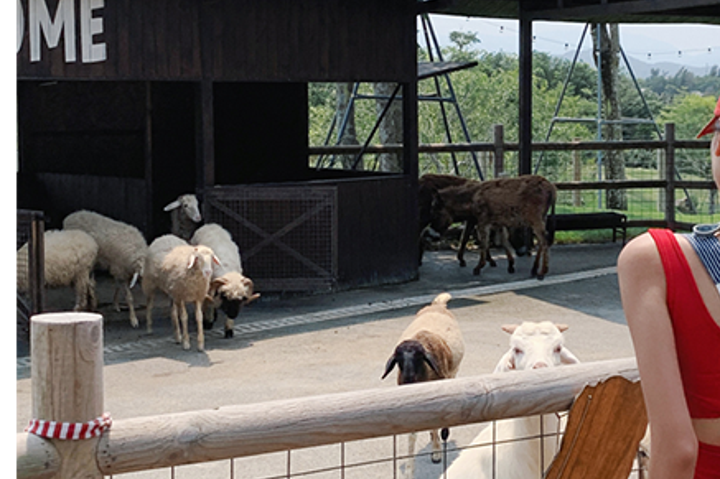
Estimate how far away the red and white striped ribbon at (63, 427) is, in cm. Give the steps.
Endpoints: (25, 432), (111, 426)
Real span ≈ 18.2 cm
Span in the image = √((111 - 25)² + (432 - 426)²) = 86 px
Focal length ≈ 1310 px
Depth = focal length · real span / span in the image = 1310 · 18.2 / 86 = 277.2 cm
